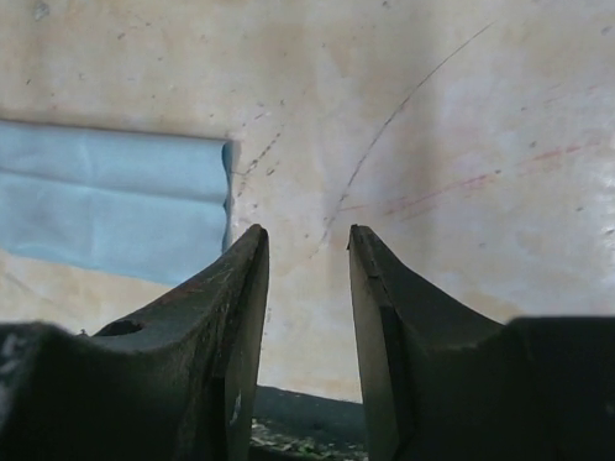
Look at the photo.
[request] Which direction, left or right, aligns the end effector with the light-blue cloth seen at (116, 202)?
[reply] Left.
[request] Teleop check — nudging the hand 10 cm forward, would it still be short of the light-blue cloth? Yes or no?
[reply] No.
